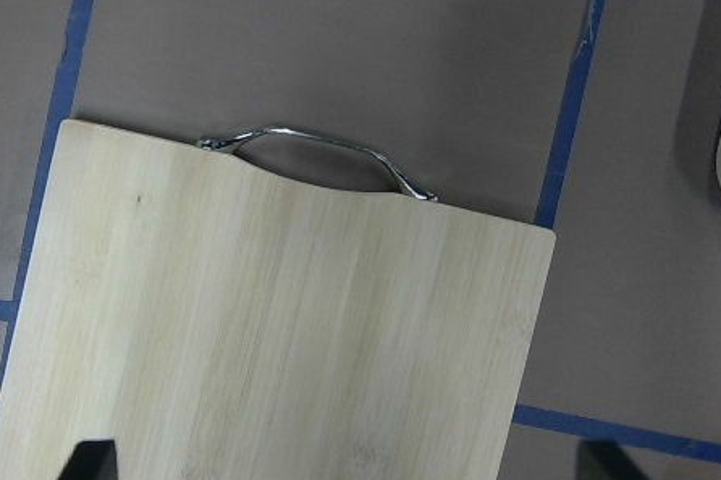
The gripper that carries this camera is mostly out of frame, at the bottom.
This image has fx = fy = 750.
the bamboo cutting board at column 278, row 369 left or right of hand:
Left.
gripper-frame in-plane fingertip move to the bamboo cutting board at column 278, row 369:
1.6cm left and 5.0cm down.
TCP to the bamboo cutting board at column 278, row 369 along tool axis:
19.4cm.
